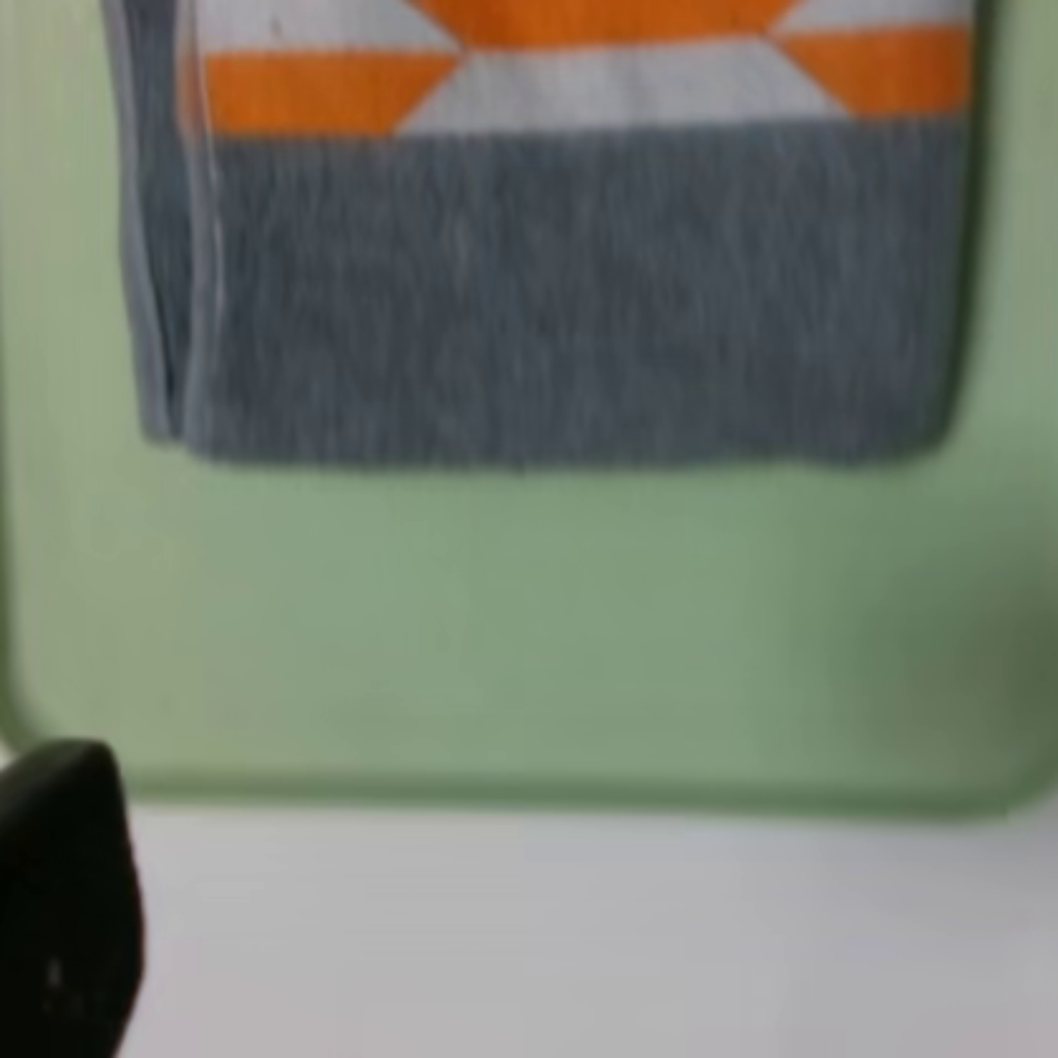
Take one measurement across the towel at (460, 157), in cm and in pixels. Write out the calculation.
Physical size ≈ 17.5 cm
Endpoints: (137, 157), (966, 157)
Size in pixels = 966 - 137 = 829 px
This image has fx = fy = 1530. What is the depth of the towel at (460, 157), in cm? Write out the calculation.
Depth = focal length · physical size / size in pixels = 1530 · 17.5 / 829 = 32.3 cm
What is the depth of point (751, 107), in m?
0.317
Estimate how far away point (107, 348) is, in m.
0.362
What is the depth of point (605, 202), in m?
0.321
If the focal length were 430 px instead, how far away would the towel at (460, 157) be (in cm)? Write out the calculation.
Depth = focal length · physical size / size in pixels = 430 · 17.5 / 829 = 9.1 cm
